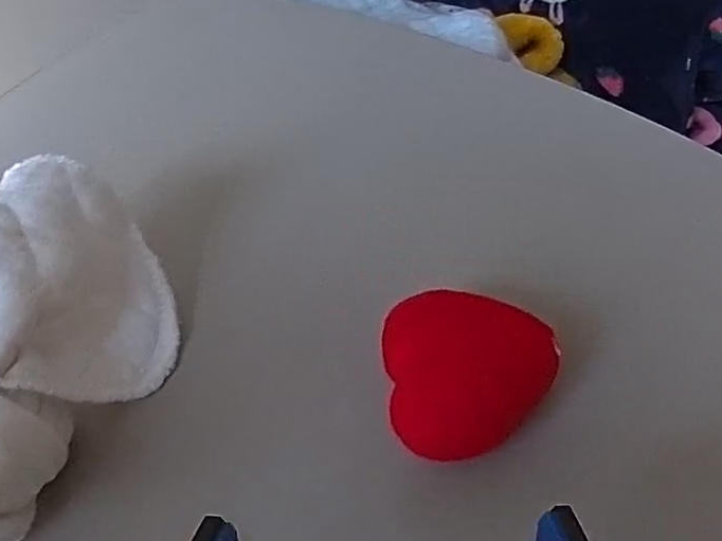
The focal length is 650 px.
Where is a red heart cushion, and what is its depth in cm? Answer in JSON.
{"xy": [472, 362], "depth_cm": 15.9}
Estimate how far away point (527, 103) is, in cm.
25.4
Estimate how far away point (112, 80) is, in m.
0.340
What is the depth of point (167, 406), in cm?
19.4
